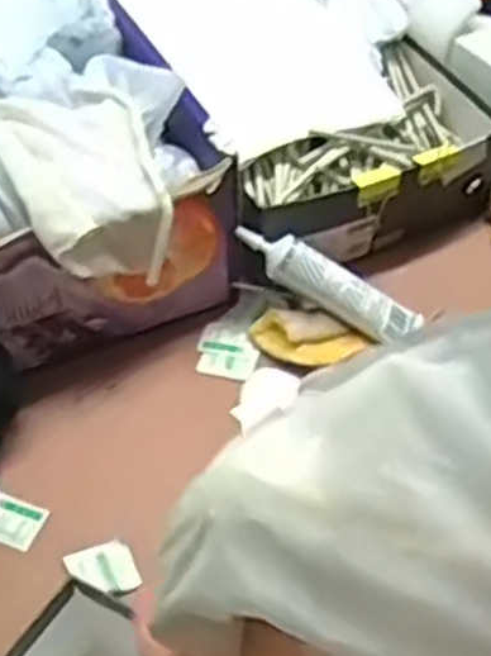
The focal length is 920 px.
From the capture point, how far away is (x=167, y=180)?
2.327 ft

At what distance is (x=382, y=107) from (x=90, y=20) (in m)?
0.26

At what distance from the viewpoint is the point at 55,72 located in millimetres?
778

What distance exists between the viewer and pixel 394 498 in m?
0.34

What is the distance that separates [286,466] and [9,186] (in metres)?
0.39

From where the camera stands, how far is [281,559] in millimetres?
334

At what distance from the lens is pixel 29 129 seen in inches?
27.66

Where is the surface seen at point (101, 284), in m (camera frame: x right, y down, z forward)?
(-0.108, -0.030, 0.747)

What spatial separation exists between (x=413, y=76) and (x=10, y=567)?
588 mm

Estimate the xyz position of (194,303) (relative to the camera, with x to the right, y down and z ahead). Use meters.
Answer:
(-0.041, -0.018, 0.807)

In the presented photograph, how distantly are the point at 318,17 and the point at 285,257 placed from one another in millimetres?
311

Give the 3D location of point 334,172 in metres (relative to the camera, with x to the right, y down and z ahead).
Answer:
(0.081, -0.133, 0.849)

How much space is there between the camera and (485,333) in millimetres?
352

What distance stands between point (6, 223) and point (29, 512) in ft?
0.66

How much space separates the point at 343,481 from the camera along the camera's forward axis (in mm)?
349

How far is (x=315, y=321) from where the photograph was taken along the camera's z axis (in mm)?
770

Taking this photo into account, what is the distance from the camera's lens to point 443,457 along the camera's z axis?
1.121 ft
